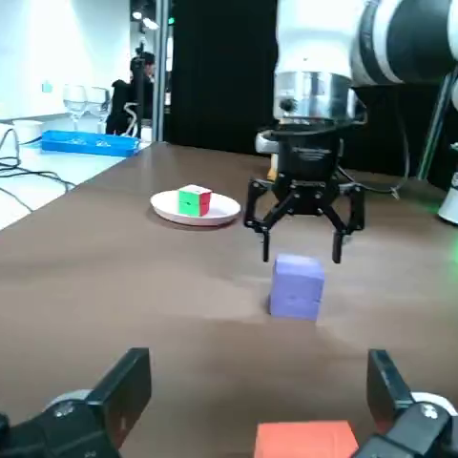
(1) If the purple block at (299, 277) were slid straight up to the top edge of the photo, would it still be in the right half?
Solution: yes
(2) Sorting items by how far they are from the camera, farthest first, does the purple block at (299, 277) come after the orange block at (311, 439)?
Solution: no
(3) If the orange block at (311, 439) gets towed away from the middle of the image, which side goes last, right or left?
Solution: left
